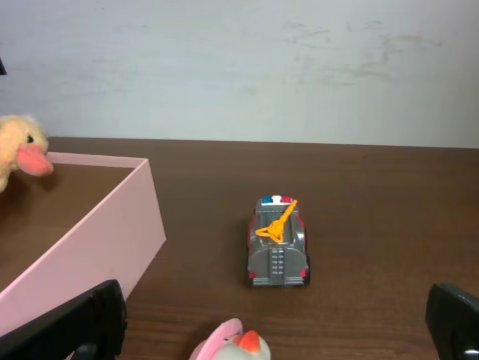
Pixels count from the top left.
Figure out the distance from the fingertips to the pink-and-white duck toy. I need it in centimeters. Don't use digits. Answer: fifteen centimetres
